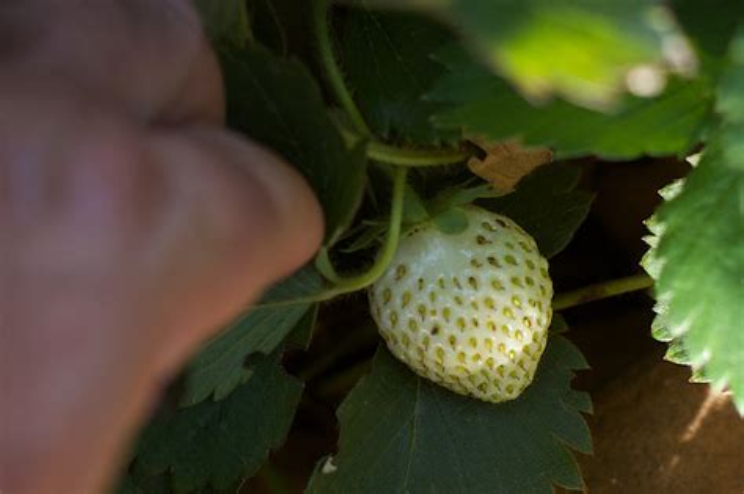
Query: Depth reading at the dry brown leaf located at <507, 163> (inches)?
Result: approximately 10.0 inches
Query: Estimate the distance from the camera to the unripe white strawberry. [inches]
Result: approximately 9.7 inches
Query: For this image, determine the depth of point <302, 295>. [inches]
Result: approximately 9.1 inches
